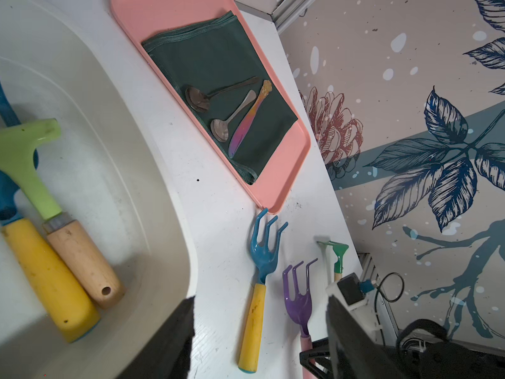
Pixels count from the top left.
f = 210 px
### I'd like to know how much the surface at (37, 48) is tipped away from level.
83 degrees

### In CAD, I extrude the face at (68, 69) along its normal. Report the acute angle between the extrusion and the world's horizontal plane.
8 degrees

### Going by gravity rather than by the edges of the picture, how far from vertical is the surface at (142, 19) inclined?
86 degrees

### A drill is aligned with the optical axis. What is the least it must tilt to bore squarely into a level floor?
45 degrees

